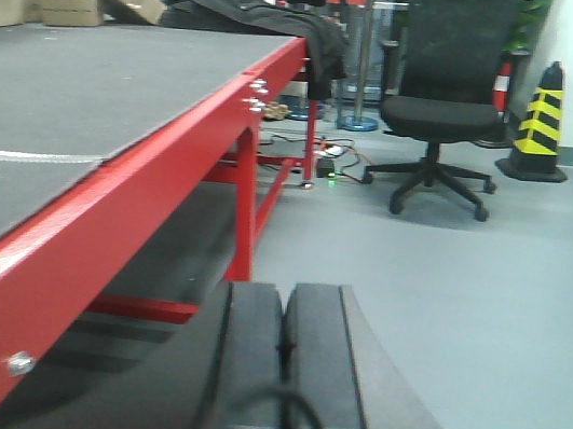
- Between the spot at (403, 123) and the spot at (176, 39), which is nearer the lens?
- the spot at (176, 39)
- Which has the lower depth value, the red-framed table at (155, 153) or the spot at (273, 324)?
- the spot at (273, 324)
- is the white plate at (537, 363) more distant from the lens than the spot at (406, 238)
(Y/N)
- not in view
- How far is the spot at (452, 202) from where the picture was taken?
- approximately 2.60 m
